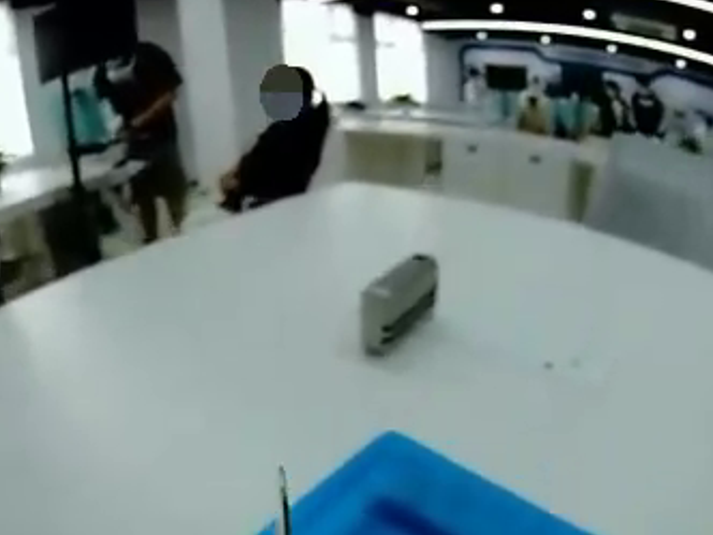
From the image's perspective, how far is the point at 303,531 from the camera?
0.212 metres

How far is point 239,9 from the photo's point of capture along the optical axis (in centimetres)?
342.7

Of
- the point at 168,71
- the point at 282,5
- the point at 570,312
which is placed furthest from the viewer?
the point at 282,5

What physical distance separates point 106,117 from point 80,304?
126.8 centimetres

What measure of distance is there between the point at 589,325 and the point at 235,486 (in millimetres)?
434

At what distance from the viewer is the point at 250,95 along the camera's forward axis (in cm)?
379.4

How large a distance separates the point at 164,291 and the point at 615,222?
1.298 meters

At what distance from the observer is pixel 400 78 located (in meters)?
5.871

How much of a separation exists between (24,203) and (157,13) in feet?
10.853

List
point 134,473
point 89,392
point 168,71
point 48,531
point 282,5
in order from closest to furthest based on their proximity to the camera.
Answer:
point 48,531 < point 134,473 < point 89,392 < point 168,71 < point 282,5

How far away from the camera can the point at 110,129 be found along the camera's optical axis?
1.510 meters

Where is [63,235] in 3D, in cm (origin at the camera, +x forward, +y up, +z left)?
(219.9, 23.9, 163.8)

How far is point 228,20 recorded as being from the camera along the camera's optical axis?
338.3 centimetres

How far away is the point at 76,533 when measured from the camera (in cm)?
22.0

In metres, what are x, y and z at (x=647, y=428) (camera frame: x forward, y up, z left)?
(0.330, -0.128, -0.268)

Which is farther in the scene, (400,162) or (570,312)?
(400,162)

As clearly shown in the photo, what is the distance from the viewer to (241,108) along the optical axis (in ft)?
12.360

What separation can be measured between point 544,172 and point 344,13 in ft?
13.649

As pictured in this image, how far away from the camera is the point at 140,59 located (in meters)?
2.039

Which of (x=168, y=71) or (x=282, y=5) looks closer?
(x=168, y=71)

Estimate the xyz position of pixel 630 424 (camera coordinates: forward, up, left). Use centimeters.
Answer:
(33.7, -12.5, -25.1)

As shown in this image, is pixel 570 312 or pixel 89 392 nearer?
pixel 89 392

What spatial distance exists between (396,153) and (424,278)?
319.7 cm
